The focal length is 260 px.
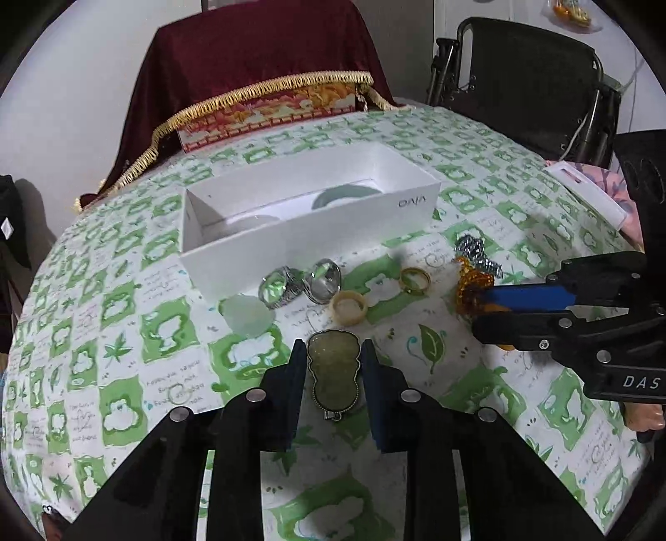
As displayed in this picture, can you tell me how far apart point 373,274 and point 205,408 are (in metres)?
0.13

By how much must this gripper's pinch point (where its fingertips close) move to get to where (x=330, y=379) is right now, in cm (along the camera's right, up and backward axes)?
(-0.1, -1.3, 1.0)

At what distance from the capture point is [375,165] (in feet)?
0.78

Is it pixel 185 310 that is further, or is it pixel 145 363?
pixel 185 310

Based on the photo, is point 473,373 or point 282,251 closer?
point 473,373

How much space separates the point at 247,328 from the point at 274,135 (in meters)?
0.36

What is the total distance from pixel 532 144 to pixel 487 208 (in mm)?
495

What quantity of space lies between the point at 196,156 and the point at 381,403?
1.469 feet

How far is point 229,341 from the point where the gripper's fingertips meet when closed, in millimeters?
61

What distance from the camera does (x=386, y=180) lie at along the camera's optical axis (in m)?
0.23

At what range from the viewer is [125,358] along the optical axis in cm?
12.4

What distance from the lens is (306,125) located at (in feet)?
1.35

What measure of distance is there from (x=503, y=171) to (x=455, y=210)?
6.93 inches

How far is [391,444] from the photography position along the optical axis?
65 millimetres

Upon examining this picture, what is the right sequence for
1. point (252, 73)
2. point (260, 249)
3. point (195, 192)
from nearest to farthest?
point (260, 249), point (195, 192), point (252, 73)

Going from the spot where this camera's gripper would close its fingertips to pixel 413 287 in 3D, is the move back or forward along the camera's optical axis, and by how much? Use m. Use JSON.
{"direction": "forward", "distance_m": 0.031}

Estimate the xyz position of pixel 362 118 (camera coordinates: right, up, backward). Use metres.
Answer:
(0.057, 0.330, -0.432)

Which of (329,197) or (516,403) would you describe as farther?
(329,197)

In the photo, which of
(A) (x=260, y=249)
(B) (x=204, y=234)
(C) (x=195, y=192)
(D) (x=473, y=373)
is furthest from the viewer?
(B) (x=204, y=234)

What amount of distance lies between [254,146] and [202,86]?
208 mm

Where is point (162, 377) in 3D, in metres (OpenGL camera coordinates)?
(-0.101, -0.056, -0.119)

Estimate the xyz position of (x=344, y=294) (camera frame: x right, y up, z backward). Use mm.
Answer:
(6, -7, -157)

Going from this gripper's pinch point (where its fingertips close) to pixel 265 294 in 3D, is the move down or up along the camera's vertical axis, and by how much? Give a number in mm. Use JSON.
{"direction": "up", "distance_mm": 28}

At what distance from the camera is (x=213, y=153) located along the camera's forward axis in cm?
35.0

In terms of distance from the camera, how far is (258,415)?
0.235ft

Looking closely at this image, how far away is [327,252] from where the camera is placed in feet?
0.57

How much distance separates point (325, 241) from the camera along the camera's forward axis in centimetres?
16.6
